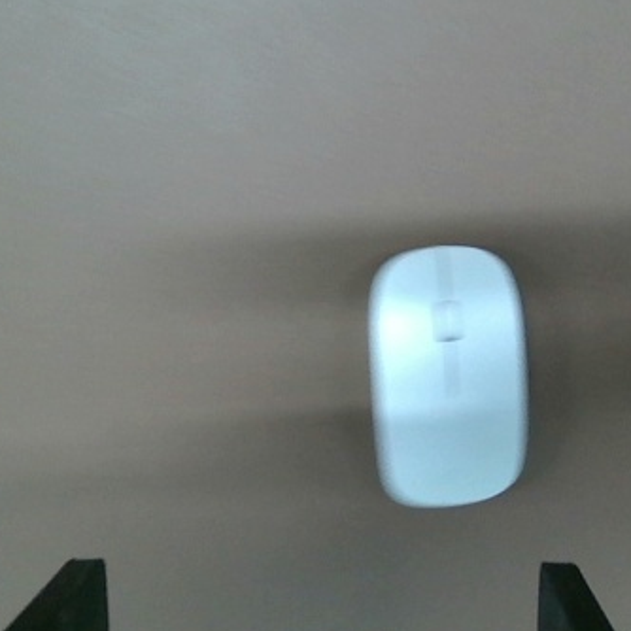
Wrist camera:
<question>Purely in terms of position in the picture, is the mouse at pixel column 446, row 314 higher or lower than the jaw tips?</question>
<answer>higher</answer>
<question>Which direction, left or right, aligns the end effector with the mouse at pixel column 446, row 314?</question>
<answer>right</answer>
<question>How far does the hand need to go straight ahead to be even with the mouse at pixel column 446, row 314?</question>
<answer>about 132 millimeters</answer>
